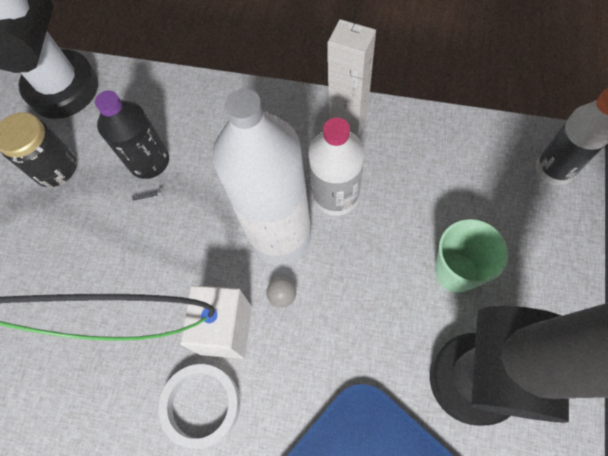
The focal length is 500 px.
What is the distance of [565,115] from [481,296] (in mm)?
1325

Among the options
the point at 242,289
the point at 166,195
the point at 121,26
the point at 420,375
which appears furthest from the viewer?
the point at 121,26

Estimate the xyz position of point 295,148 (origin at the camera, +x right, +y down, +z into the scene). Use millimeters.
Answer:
(-8, -77, 478)

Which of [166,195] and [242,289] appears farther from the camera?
[166,195]

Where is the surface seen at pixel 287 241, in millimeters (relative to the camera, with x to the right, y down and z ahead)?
(-20, 16, 613)

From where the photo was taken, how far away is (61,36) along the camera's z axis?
1.965 m

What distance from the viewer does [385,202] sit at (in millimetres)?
715

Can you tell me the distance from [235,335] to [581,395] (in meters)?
0.354

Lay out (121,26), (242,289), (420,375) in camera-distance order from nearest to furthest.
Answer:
(420,375) < (242,289) < (121,26)

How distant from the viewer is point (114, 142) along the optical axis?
655 millimetres

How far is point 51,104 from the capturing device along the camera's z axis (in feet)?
2.528

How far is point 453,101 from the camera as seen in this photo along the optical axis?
174.7 cm

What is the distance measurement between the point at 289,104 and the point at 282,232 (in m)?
0.288

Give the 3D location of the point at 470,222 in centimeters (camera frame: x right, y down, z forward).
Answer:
(20.2, -0.7, 60.1)

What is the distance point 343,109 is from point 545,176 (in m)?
0.303

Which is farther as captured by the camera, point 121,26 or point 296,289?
point 121,26

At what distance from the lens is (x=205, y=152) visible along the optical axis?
2.504 feet

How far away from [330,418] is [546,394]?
0.935ft

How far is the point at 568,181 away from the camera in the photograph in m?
0.702

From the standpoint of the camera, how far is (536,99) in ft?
5.672

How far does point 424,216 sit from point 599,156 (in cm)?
27.4

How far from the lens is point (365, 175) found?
73.3 cm

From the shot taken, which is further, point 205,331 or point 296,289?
point 296,289
